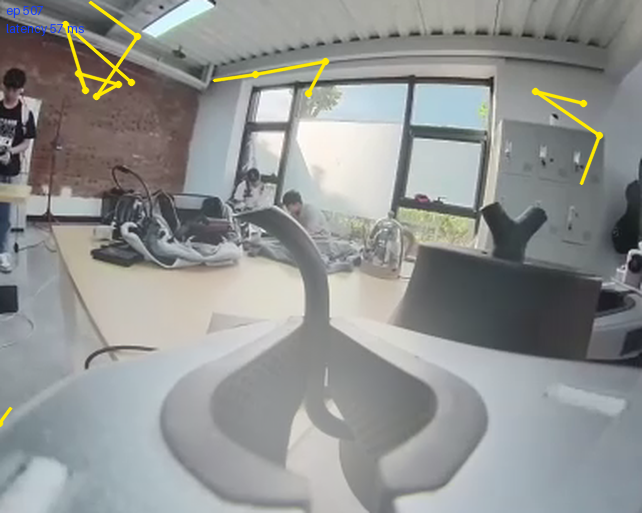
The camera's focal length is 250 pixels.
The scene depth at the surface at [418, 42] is 6.4 ft.
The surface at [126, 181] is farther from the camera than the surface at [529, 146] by 5.1 ft.
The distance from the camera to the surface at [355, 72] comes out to 8.3 ft.
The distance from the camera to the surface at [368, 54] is 7.2 ft.
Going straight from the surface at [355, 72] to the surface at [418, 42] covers 2.9 ft.
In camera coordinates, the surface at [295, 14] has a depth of 6.1 ft.
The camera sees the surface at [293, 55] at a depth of 8.5 ft.
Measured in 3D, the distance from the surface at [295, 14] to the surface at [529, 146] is 8.4 ft.
